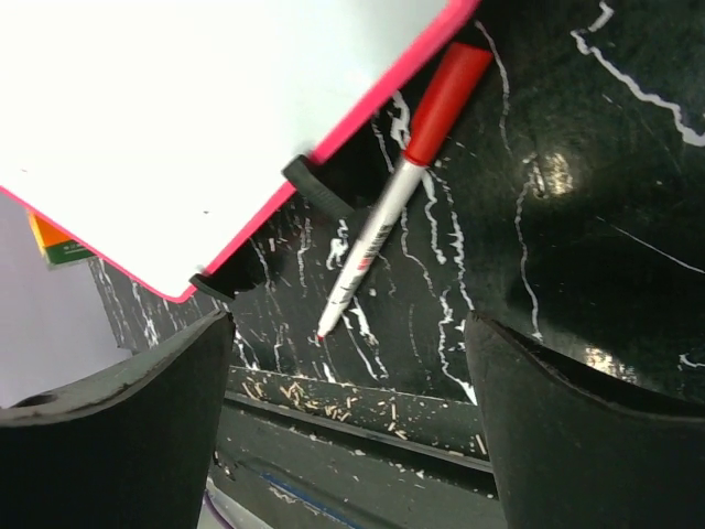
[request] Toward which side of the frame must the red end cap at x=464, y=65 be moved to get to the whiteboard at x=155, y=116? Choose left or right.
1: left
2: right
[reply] 1
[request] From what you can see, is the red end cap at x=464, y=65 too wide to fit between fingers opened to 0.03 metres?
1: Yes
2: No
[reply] 2
